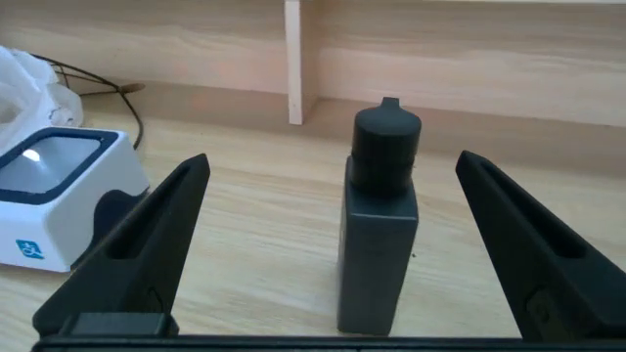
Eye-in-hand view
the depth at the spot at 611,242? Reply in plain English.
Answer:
About 27.3 cm from the camera.
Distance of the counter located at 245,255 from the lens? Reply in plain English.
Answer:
It's 27.0 cm away.
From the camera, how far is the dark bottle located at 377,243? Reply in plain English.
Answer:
15.6 cm or so.
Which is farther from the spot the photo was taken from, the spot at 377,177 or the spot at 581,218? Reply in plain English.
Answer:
Probably the spot at 581,218.
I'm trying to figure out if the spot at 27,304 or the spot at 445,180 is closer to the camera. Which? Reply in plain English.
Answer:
Closer: the spot at 27,304
